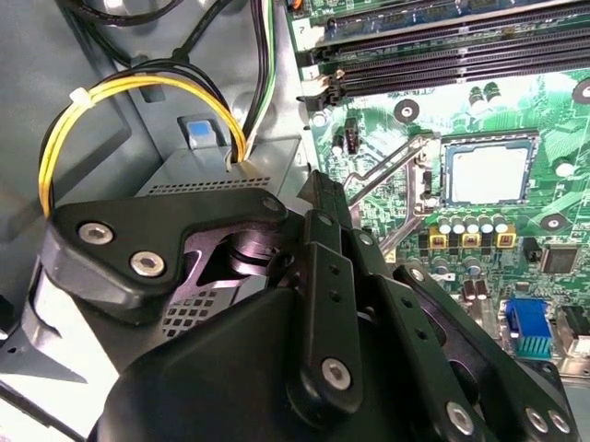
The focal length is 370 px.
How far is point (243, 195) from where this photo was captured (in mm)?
108

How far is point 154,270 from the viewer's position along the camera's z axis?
72mm

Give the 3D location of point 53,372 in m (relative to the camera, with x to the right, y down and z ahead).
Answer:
(-0.080, 0.051, 0.119)

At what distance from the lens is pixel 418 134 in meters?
0.184

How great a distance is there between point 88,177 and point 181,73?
88mm

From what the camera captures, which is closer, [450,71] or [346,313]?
[346,313]

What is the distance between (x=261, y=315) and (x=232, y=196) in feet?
0.134

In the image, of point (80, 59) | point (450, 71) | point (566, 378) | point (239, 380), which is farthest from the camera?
point (566, 378)

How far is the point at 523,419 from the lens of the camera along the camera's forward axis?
0.243ft

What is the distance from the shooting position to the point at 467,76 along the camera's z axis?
0.156 meters

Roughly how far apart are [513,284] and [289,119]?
179 mm

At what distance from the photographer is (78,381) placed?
11.4cm

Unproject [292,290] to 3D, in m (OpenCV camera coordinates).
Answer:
(0.000, 0.017, 0.089)

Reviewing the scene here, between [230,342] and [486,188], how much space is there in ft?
0.550

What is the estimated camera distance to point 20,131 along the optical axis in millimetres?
153

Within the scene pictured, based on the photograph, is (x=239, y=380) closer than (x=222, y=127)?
Yes

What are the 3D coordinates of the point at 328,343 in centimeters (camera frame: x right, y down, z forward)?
(0.7, 2.4, 6.9)

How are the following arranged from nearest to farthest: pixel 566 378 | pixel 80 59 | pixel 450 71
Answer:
pixel 450 71, pixel 80 59, pixel 566 378

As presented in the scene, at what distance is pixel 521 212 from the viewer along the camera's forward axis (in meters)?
0.201

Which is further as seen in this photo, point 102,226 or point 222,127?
point 222,127

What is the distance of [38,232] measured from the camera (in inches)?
6.34

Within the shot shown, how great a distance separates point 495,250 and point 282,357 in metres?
0.198
